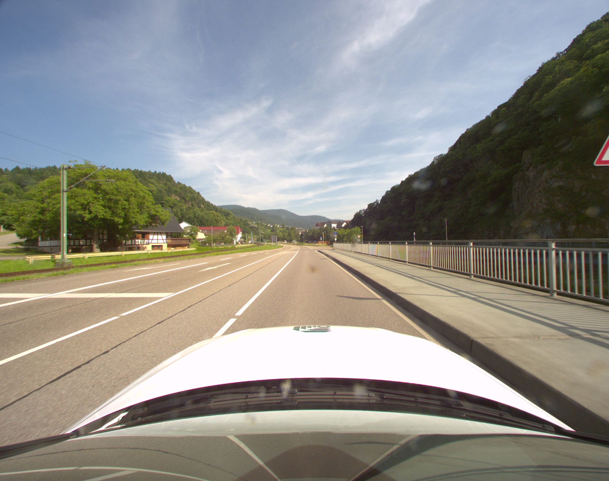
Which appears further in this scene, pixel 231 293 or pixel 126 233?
pixel 126 233

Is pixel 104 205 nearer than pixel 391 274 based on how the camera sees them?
No

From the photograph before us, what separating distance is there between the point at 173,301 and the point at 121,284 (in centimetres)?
431

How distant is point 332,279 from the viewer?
353 inches

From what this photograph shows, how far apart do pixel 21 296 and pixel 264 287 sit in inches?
271

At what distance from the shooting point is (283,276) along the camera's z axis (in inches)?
399

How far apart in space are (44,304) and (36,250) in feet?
158

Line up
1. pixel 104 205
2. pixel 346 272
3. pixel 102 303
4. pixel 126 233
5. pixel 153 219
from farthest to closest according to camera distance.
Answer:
1. pixel 153 219
2. pixel 126 233
3. pixel 104 205
4. pixel 346 272
5. pixel 102 303

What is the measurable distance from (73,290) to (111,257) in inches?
812

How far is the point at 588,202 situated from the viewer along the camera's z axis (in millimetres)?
46532

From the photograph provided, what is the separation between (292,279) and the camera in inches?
358

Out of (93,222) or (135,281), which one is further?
(93,222)

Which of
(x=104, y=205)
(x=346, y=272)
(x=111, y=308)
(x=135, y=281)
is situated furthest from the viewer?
(x=104, y=205)

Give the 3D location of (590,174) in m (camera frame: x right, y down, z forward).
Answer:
(61.15, -13.92, 49.39)

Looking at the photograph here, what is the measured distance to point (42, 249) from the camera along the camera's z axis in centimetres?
3621

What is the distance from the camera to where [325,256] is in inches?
948

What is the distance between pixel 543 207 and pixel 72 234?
90.8 metres

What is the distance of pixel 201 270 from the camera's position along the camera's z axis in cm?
1238

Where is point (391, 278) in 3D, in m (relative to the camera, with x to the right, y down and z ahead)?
(2.77, 1.31, 7.63)

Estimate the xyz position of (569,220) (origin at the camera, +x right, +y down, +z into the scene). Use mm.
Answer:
(54257, -3848, 47489)

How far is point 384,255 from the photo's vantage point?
1561cm

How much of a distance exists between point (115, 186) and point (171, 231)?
18.2m

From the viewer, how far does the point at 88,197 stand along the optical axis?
26.0 m
